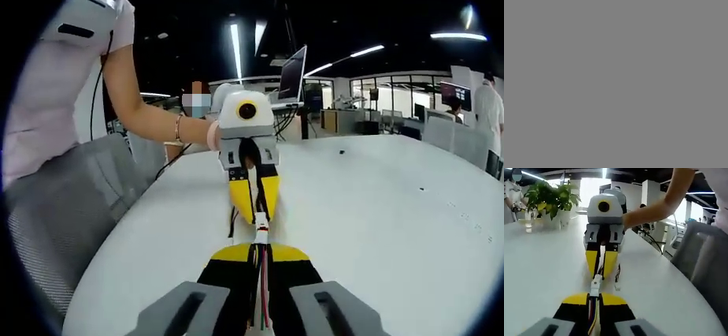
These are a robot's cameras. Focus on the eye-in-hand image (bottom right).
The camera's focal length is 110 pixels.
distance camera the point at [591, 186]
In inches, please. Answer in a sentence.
The estimated depth of the point at [591, 186] from the camera is 179.2 inches.
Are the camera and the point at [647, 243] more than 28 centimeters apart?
Yes
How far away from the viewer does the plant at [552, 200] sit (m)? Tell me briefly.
The depth of the plant at [552, 200] is 0.473 meters.
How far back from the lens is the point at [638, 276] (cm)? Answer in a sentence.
The estimated depth of the point at [638, 276] from the camera is 25.1 centimeters.
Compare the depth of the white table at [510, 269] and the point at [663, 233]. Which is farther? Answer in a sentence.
Between the white table at [510, 269] and the point at [663, 233], the object deeper in the scene is the point at [663, 233].
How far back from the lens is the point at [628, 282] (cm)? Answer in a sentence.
The estimated depth of the point at [628, 282] from the camera is 22.5 centimeters.
